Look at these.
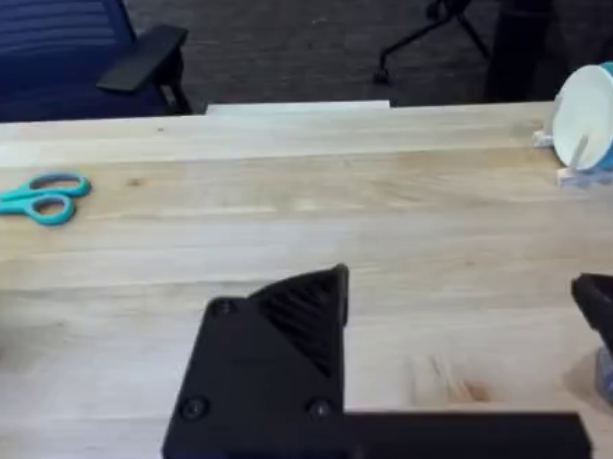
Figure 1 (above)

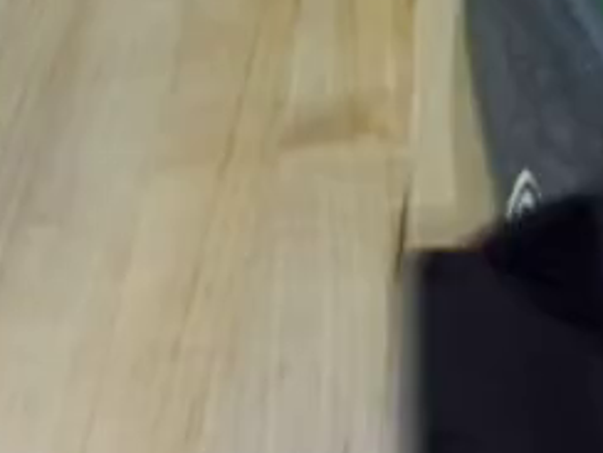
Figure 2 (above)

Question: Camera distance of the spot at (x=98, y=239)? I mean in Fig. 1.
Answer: 59.5 centimetres.

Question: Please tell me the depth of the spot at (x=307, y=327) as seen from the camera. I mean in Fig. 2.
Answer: 29.3 centimetres.

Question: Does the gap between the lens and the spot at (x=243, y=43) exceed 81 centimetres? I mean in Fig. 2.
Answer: No.

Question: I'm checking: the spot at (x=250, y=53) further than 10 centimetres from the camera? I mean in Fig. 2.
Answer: Yes.

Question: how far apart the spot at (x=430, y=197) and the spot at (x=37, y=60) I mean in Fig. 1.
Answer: 107.1 centimetres.

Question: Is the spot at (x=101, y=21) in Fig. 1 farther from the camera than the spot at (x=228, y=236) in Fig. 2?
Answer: Yes.

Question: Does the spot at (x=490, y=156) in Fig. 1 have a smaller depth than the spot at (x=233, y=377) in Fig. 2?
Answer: No.

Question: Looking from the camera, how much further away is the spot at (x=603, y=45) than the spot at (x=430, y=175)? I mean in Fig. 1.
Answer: 143.4 centimetres.

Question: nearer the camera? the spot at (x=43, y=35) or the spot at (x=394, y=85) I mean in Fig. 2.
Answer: The spot at (x=394, y=85).

